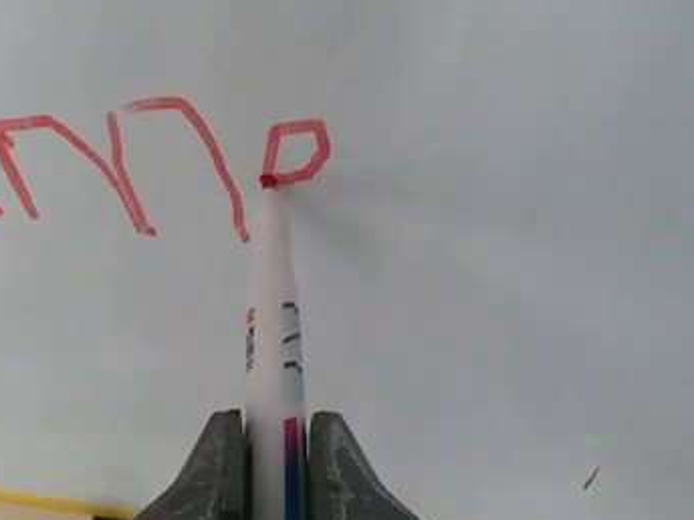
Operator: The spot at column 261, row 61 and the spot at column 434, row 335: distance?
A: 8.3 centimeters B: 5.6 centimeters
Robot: A
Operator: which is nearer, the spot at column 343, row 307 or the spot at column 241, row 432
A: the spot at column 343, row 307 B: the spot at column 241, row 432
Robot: B
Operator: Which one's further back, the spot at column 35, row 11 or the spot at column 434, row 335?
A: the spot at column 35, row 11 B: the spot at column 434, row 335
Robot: B
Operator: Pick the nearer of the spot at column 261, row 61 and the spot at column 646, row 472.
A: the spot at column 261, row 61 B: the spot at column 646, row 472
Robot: A
